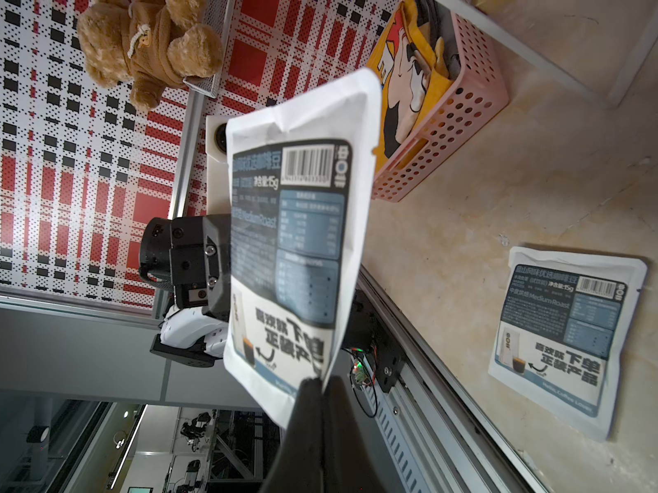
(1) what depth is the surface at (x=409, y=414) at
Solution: Approximately 379 millimeters.
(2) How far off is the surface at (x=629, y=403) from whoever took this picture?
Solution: The surface at (x=629, y=403) sits about 198 millimeters away.
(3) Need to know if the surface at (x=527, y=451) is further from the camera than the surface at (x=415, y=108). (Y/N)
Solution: N
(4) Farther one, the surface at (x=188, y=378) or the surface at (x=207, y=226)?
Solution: The surface at (x=188, y=378) lies farther out.
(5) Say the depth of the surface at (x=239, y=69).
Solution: Somewhere near 598 millimeters.
